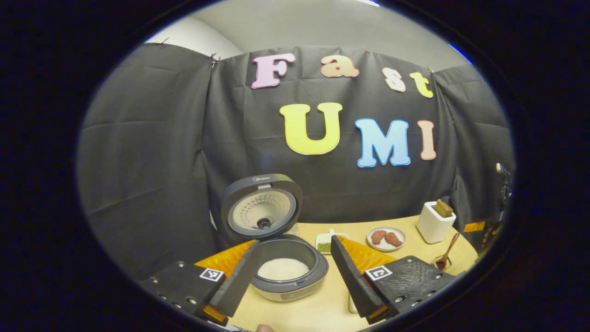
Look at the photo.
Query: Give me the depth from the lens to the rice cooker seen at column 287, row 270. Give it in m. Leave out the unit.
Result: 0.40
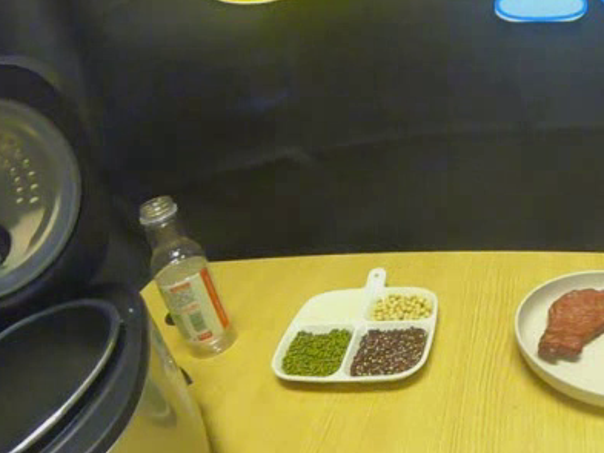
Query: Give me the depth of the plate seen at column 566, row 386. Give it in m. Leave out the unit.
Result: 0.32
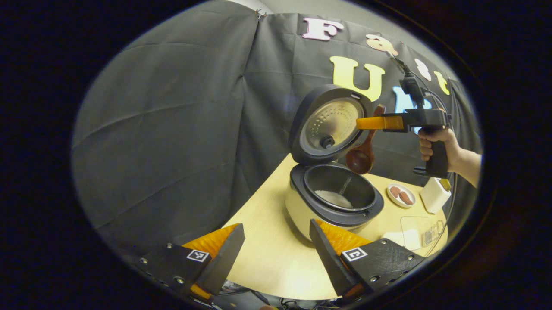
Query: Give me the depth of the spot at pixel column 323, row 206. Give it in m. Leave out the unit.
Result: 0.27
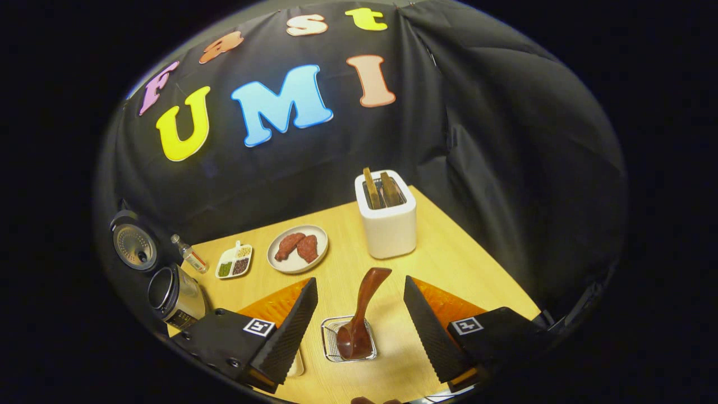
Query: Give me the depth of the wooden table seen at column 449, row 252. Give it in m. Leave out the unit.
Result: 0.40
